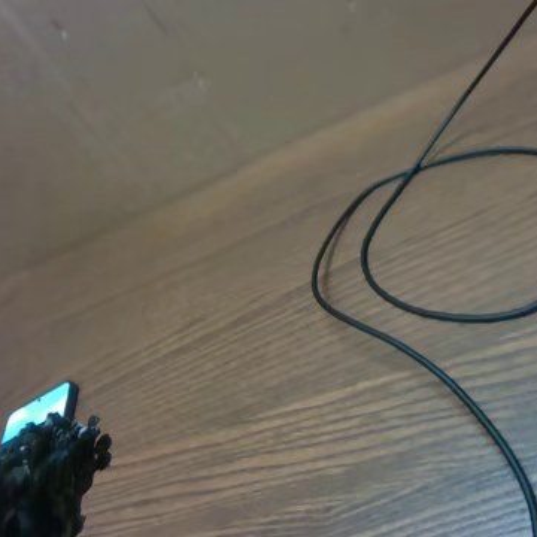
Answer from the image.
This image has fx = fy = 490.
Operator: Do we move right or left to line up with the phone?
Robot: Left
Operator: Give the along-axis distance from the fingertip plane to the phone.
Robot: About 271 millimeters
